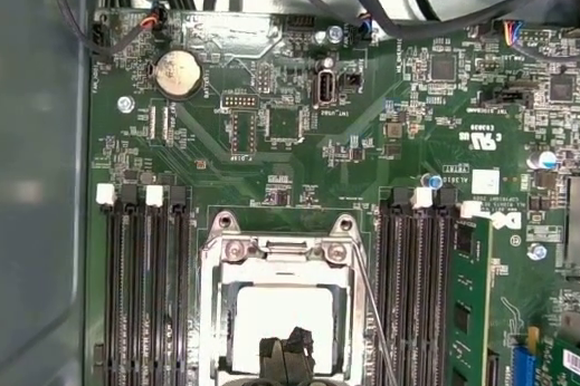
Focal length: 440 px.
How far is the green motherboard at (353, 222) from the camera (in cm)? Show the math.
Real size ~ 22.8 cm
Opposite edges: (87, 216), (566, 227)
Size in the image = sqrt((566 - 87)**2 + (227 - 216)**2) = 479 px
Depth = focal length * real size / size in the image = 440 * 22.8 / 479 = 20.9 cm
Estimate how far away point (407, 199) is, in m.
0.199
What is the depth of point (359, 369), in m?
0.208
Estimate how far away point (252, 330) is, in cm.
19.9
